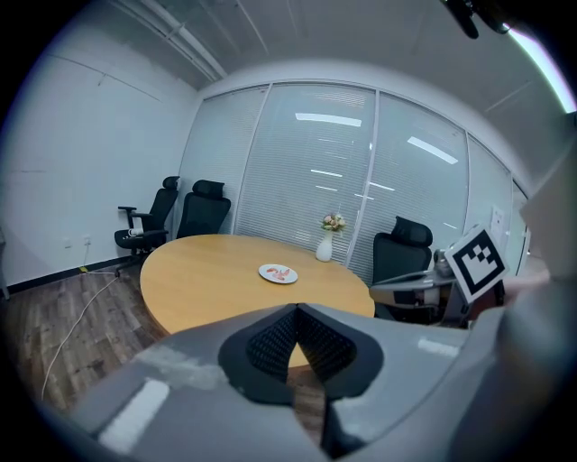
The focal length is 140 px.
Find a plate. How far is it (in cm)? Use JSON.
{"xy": [275, 273], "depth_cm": 50.9}
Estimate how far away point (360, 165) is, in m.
0.932
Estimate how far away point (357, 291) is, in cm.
50.5
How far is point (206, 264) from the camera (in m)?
0.444
